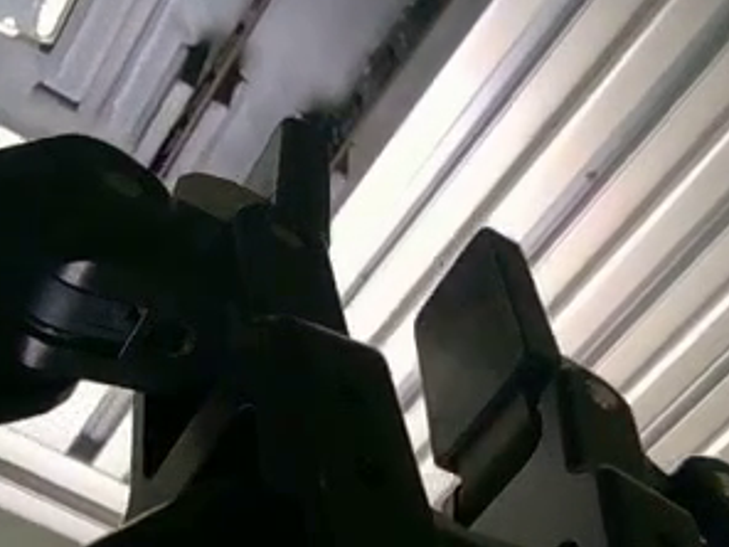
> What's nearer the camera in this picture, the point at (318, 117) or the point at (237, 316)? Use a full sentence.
Between the point at (237, 316) and the point at (318, 117), the nearer to the camera turns out to be the point at (237, 316).
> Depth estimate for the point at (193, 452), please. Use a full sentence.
Along the camera's viewing axis, the point at (193, 452) is 9.6 cm out.
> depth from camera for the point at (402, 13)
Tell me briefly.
The depth of the point at (402, 13) is 25.2 cm.
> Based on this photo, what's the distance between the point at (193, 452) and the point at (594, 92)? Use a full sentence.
Measured in 3D, the distance from the point at (193, 452) to the point at (594, 92) is 20.5 cm.
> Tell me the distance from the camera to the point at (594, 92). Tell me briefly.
The point at (594, 92) sits 27.2 cm from the camera.
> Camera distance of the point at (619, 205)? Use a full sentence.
The camera is separated from the point at (619, 205) by 29.0 cm.
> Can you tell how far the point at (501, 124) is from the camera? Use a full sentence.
Along the camera's viewing axis, the point at (501, 124) is 27.7 cm out.
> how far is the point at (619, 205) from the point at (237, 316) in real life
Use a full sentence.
Going straight from the point at (237, 316) to the point at (619, 205) covers 21.0 cm.
